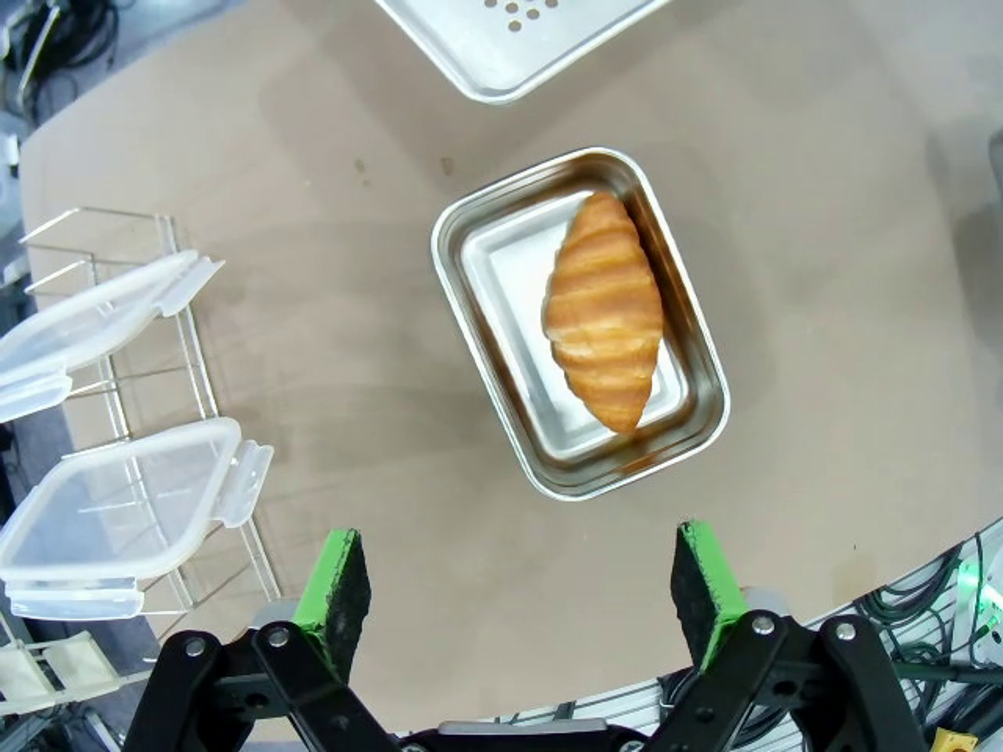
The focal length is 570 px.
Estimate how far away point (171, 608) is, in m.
0.40
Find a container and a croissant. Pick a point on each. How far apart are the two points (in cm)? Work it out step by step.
Container: at (496, 242), depth ≈ 35.5 cm
Croissant: at (604, 320), depth ≈ 31.8 cm
Gap in the image plane ≈ 8.2 cm
Depth gap = 35.5 - 31.8 = 3.7 cm
Total distance = sqrt(gap in the image plane^2 + depth gap^2) = sqrt(8.2^2 + 3.7^2) = 9.0 cm
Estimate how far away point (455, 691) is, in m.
0.40
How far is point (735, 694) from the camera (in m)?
0.07
